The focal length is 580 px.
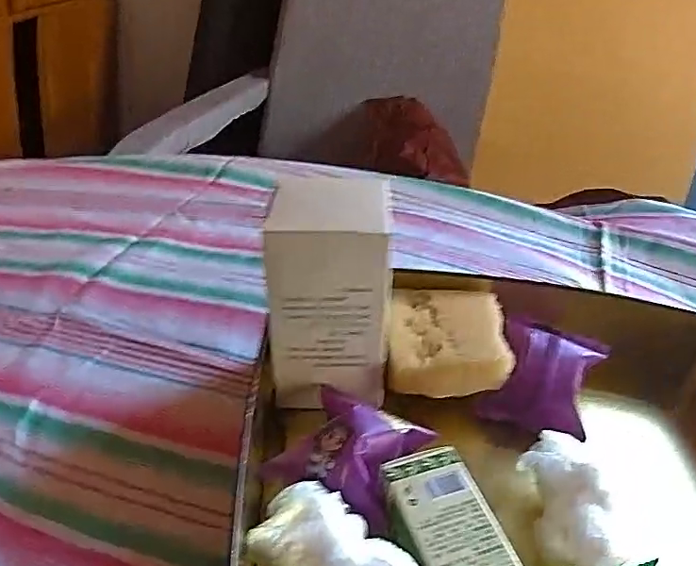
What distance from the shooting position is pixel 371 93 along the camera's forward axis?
3.198ft

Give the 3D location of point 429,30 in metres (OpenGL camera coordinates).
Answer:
(0.131, 0.439, -0.921)

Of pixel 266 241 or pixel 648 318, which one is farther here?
pixel 648 318

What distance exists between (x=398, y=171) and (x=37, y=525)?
75.0 cm

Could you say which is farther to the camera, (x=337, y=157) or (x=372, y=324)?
(x=337, y=157)

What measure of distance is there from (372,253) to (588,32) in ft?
2.815

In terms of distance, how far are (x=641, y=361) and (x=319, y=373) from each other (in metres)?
0.200

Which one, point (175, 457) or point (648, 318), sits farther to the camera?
point (648, 318)

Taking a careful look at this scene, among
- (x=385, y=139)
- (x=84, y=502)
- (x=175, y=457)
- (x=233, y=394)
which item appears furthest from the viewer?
(x=385, y=139)

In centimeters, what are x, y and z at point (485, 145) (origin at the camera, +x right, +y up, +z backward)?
(22.6, 24.2, -95.4)

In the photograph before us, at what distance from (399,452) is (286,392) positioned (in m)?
0.068

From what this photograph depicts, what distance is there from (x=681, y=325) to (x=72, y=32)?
1.246 meters

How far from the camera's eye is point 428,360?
0.840 ft

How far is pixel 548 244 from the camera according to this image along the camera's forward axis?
1.547 ft

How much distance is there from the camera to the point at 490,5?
88.5 cm

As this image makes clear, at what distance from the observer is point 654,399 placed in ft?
1.025

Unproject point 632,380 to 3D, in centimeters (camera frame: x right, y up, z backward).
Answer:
(17.3, -5.1, -32.0)

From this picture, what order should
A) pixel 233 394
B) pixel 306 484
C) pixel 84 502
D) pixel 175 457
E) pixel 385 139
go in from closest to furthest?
pixel 306 484, pixel 84 502, pixel 175 457, pixel 233 394, pixel 385 139

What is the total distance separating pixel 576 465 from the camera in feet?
0.674

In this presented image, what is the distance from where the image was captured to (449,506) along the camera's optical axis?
0.634ft

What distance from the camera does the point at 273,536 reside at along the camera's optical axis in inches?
6.92

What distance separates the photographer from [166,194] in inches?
19.33

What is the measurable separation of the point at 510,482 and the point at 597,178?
2.657ft
